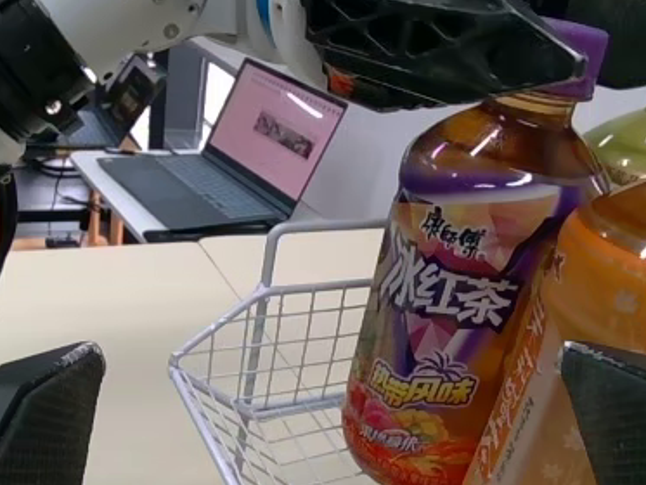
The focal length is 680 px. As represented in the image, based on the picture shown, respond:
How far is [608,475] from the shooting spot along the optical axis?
0.299ft

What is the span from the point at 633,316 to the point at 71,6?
208mm

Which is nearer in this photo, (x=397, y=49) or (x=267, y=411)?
(x=397, y=49)

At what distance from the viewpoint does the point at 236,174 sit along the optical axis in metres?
1.228

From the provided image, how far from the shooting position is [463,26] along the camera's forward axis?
0.549 ft

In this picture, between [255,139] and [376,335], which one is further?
[255,139]

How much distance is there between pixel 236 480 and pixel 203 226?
2.797 feet

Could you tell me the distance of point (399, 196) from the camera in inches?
8.02

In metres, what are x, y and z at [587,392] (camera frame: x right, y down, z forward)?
(0.038, 0.022, 0.098)

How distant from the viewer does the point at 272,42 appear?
0.817 ft

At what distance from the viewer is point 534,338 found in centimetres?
17.0

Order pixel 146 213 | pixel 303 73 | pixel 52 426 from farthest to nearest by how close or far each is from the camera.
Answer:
pixel 146 213 → pixel 303 73 → pixel 52 426

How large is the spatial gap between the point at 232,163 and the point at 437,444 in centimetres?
106.5

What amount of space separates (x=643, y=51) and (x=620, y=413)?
152 mm

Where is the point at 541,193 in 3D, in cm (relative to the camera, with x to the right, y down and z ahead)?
(5.5, -1.2, 17.7)

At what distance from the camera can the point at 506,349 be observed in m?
0.195

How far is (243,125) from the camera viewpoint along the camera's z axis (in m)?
1.244
